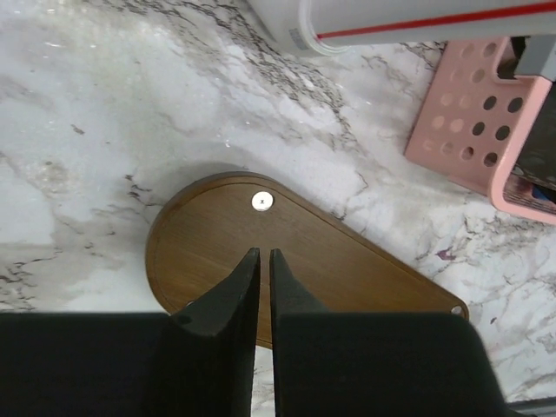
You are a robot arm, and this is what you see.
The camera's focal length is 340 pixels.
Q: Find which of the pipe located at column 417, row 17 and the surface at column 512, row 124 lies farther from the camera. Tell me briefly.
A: The surface at column 512, row 124, by depth.
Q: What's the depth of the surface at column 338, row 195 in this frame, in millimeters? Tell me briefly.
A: The surface at column 338, row 195 sits about 242 mm away.
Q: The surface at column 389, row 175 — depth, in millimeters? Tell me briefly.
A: It's about 252 mm away.
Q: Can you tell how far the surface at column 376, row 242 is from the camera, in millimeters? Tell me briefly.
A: 274 mm from the camera.
